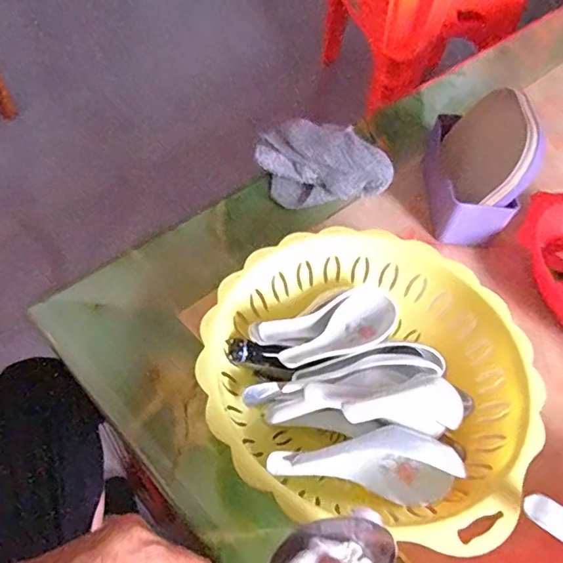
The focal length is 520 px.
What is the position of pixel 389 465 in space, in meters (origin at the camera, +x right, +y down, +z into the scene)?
(0.078, 0.133, 0.376)

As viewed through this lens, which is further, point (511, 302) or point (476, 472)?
point (511, 302)

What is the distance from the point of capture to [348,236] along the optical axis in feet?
1.507

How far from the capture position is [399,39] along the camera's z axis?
3.760 ft

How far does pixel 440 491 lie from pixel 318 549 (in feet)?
0.516

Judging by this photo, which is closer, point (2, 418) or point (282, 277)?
point (282, 277)

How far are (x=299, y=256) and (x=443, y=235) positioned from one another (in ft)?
0.585

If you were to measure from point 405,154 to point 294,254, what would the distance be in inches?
11.25

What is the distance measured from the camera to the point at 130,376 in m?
0.436

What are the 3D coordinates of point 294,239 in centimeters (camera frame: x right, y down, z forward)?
(1.2, -3.6, 44.3)

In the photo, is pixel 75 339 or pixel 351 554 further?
pixel 75 339

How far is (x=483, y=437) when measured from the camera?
15.56 inches

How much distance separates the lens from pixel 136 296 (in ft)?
1.570

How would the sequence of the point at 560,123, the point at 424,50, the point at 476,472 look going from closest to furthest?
the point at 476,472 → the point at 560,123 → the point at 424,50

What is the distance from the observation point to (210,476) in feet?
1.282

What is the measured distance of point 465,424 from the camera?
418 mm

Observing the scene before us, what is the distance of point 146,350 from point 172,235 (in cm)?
13.1

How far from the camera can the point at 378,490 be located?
372mm

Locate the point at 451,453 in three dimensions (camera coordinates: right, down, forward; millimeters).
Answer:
(115, 116, 351)

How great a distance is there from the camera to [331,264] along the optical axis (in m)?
0.468

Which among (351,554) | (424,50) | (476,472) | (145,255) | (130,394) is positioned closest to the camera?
(351,554)

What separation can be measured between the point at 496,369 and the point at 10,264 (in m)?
1.362

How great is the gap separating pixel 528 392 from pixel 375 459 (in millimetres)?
123
